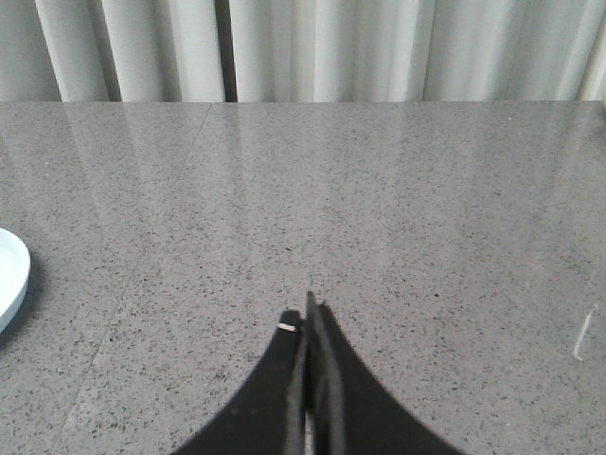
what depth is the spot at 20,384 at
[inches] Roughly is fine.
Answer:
11 inches.
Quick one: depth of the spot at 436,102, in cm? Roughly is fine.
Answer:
70 centimeters.
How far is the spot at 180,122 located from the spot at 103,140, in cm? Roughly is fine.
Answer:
10 centimeters.
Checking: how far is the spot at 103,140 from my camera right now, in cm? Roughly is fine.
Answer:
59 centimeters.
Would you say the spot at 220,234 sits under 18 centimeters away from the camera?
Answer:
No.
